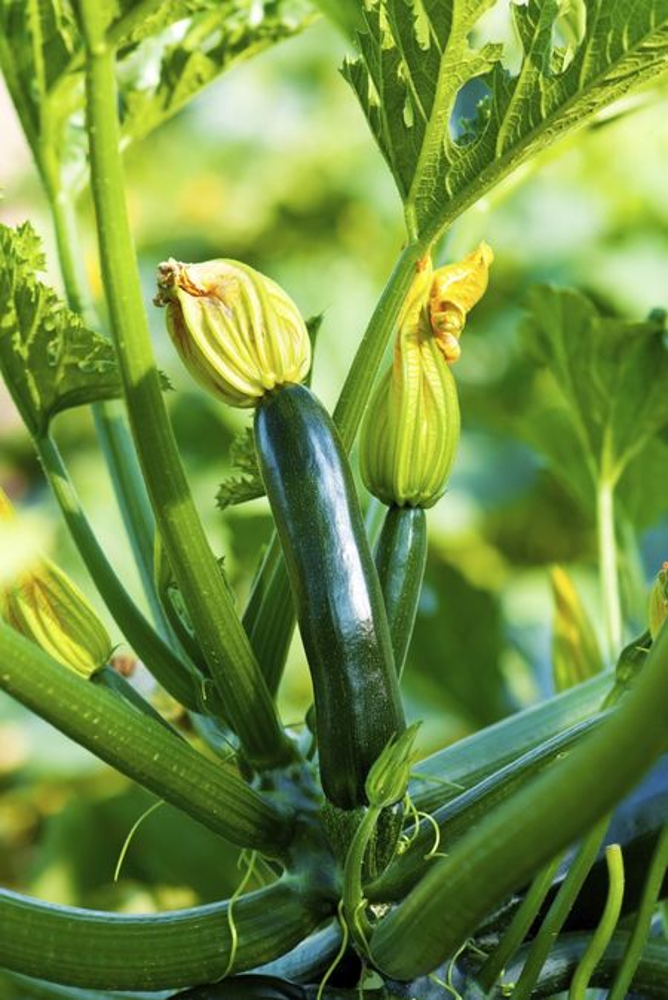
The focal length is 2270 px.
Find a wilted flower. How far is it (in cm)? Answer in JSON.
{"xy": [233, 328], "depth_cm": 96.3}
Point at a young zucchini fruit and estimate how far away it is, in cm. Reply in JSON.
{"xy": [302, 505], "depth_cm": 95.1}
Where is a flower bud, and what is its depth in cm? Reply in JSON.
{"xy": [411, 413], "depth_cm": 100.6}
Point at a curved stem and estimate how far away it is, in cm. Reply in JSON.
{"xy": [115, 589], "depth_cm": 104.3}
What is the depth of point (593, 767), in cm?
78.4
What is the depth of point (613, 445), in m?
1.399
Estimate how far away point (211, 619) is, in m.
0.963
